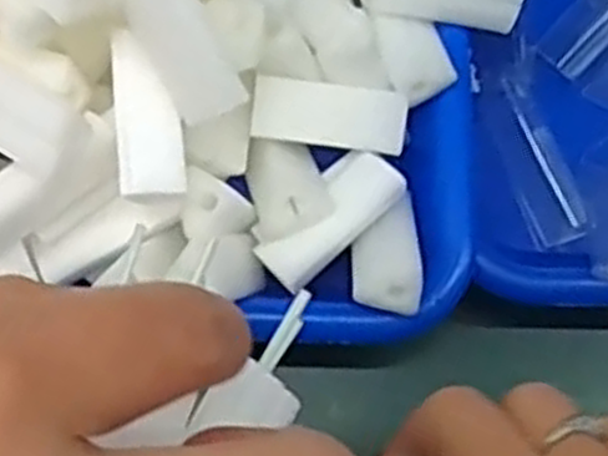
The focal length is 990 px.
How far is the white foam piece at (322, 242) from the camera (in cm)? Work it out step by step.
Edge pixels: (268, 270), (388, 161)
Physical span: about 4.7 cm
Span in the image = sqrt((388 - 268)^2 + (270 - 161)^2) = 162 px
Distance from the camera = focal length * physical span / span in the image = 990 * 4.7 / 162 = 28.7 cm
